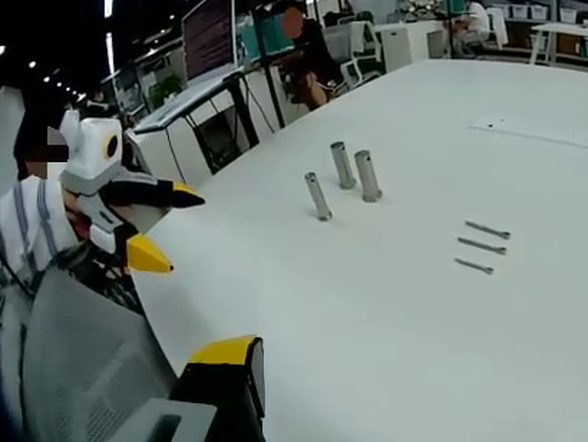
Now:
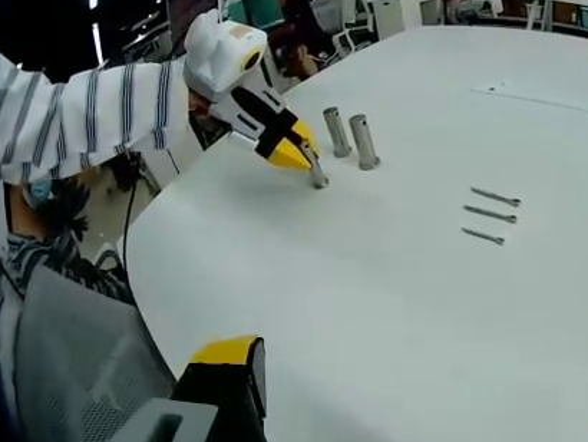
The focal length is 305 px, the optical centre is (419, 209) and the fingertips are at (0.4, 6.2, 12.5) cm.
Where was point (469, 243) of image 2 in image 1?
[462, 273]
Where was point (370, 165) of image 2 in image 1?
[373, 198]
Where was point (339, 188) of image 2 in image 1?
[342, 219]
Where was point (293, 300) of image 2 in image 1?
[295, 318]
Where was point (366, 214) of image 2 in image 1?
[367, 243]
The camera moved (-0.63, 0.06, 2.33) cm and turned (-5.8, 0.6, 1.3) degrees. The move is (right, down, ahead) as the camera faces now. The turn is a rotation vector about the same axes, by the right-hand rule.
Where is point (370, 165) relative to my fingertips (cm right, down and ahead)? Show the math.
In image 1: (373, 198)
Lens distortion: small
Corrected for the turn = (373, 198) rotated by (5.8, -0.6, -1.3) degrees = (369, 168)
Shift in y = 168 − 165 = 3 px, too small to triangulate
Depth ≈ 35.5 cm
Right of the camera = (x − centre x) × depth / focal length = (370 − 419) × 35.5 / 305 = -5.7 cm
Down from the camera = (y − centre y) × depth / focal length = (165 − 209) × 35.5 / 305 = -5.1 cm
From the fingertips = (right, down, depth) − fingertips = (-5.7, -5.1, 35.5) − (0.4, 6.2, 12.5) = (-6.1, -11.3, 23.0) cm
Between the fingers? no
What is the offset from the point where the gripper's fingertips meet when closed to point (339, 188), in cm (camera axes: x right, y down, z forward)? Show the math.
In image 1: (342, 219)
Lens distortion: small
Corrected for the turn = (342, 219) rotated by (5.8, -0.6, -1.3) degrees = (338, 190)
Shift in y = 190 − 188 = 2 px, too small to triangulate
Depth ≈ 33.7 cm
Right of the camera ≈ -9.2 cm
Down from the camera ≈ -2.3 cm
From the fingertips = (right, down, depth) − fingertips = (-9.2, -2.3, 33.7) − (0.4, 6.2, 12.5) = (-9.6, -8.5, 21.2) cm
Between the fingers? no
